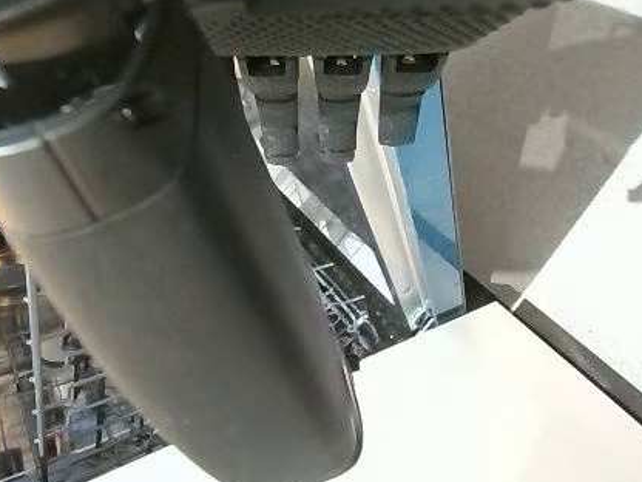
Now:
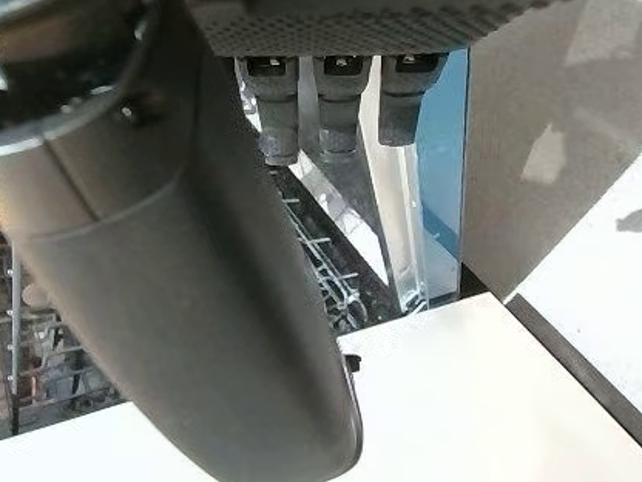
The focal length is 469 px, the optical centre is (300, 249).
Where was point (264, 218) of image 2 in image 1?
on the gripper
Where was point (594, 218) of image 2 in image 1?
[590, 219]
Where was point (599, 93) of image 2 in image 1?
[579, 98]
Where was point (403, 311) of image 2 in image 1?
[412, 329]
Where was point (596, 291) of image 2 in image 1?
[601, 289]
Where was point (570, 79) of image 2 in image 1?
[549, 87]
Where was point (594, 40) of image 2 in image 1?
[569, 48]
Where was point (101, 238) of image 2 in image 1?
on the gripper
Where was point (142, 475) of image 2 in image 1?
out of view
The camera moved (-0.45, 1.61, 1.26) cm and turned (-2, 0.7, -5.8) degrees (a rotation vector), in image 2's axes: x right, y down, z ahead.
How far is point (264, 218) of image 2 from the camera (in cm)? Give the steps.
Same point in image 1: it moves with the camera, so can't triangulate
Depth ≈ 7.2 cm
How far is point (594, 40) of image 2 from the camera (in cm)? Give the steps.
Same point in image 1: (569, 48)
Lens distortion: small
With the camera's turn undone = (569, 48) rotated by (2, -0.7, 5.8) degrees = (585, 58)
Shift in y = 58 − 40 = 18 px
Pixels from centre = 58 − 249 = -191 px
Depth = (focal length × move down − pixels from centre × move ahead) ÷ shift = (469 × 1.61 − (-191) × 1.26) ÷ 18 = (755.09 − (-240.66)) ÷ 18 = 995.75 ÷ 18 = 55.3 cm
